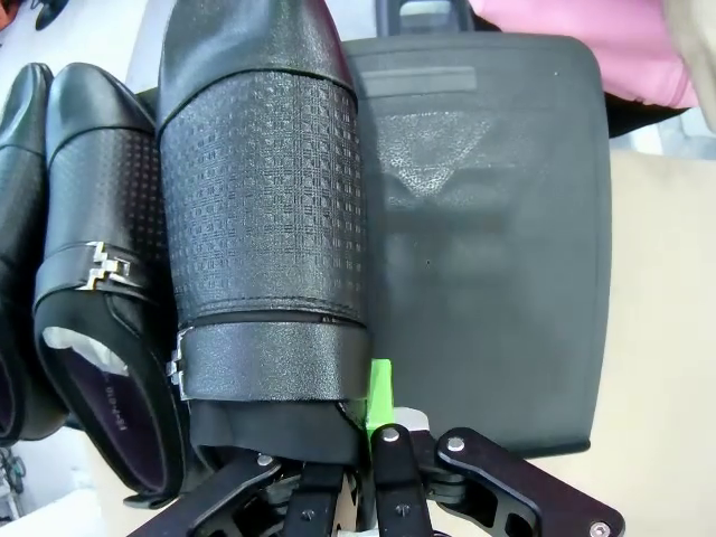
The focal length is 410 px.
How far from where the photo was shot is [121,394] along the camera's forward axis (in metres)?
0.210

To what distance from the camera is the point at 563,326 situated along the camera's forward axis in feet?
0.698

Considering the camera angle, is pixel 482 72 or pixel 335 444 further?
pixel 482 72

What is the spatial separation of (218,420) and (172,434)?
3.80 inches

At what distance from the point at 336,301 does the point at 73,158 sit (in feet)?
0.610

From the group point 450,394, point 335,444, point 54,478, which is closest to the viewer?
point 335,444

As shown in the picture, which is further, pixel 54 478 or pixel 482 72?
pixel 54 478

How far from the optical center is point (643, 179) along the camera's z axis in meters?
0.278

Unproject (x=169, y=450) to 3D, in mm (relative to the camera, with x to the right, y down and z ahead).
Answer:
(-92, 85, 170)

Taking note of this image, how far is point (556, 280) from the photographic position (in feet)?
0.681

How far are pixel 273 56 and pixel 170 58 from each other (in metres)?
0.041

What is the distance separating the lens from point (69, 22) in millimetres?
1624

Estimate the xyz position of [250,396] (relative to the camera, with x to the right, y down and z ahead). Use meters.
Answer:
(-0.028, 0.031, 0.097)

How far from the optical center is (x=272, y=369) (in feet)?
0.324

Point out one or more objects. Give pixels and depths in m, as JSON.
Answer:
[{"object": "embossed shoe", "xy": [263, 213], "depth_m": 0.108}, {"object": "metal buckle", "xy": [103, 265], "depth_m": 0.159}, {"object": "smoother shoe", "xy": [88, 180], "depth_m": 0.177}, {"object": "stand", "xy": [491, 224], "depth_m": 0.206}]

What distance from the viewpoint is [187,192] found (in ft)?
0.371

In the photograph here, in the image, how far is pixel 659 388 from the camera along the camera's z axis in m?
0.269

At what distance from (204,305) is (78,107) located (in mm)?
186
